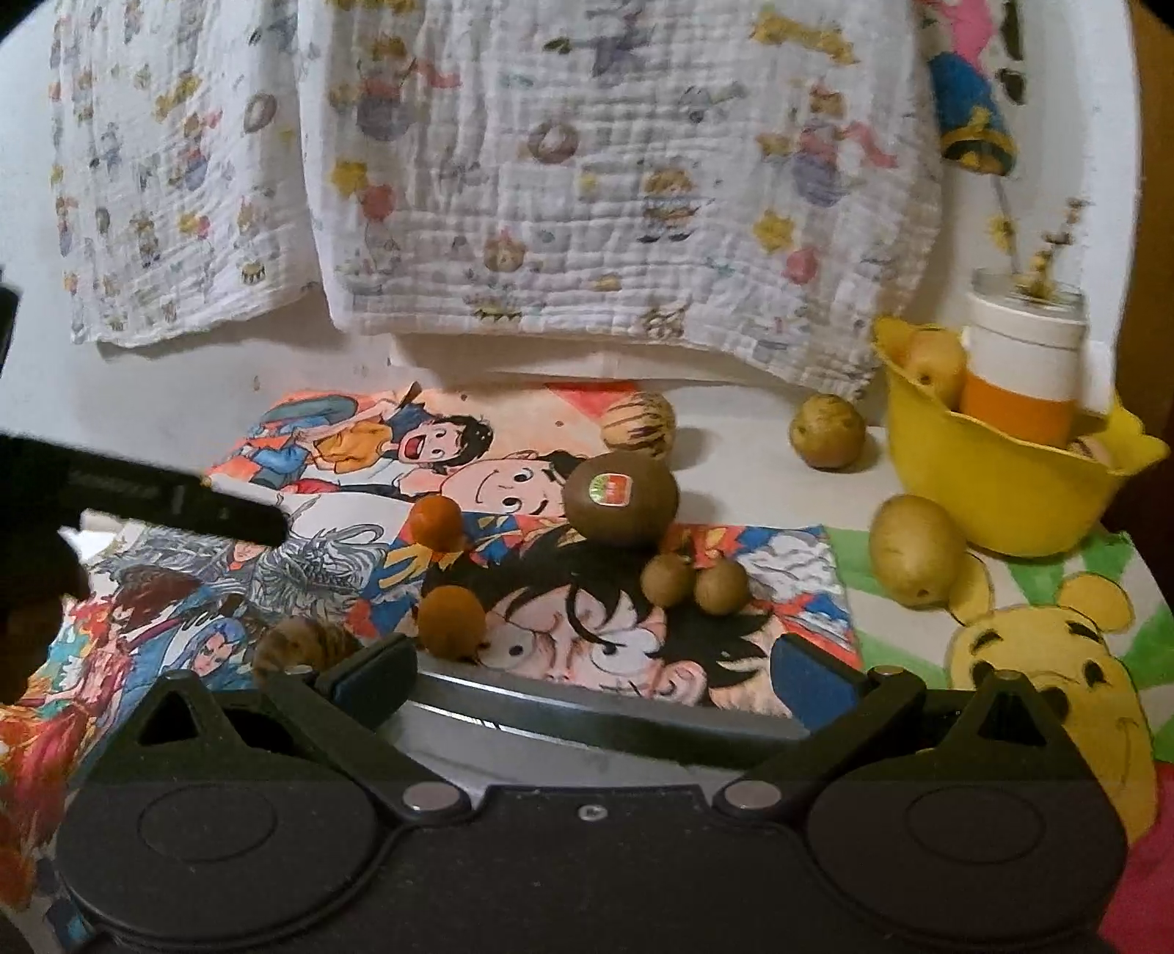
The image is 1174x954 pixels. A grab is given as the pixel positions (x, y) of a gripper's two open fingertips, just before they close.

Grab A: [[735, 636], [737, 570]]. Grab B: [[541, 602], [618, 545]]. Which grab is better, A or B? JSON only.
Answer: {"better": "A", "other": "misses"}

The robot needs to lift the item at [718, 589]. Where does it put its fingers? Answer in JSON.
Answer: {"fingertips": [[615, 583], [776, 604]]}

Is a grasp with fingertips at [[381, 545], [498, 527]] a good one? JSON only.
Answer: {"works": true}

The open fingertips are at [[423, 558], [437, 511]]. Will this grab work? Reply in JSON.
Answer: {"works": true}

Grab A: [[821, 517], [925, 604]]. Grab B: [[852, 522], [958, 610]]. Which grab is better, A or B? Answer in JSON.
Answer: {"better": "B", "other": "slips"}

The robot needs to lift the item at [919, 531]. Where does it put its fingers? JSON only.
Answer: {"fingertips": [[851, 535], [971, 579]]}

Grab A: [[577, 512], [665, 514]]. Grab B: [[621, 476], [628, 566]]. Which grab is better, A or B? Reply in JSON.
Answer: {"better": "B", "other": "too_narrow"}

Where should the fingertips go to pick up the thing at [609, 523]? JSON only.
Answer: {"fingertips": [[553, 511], [690, 515]]}

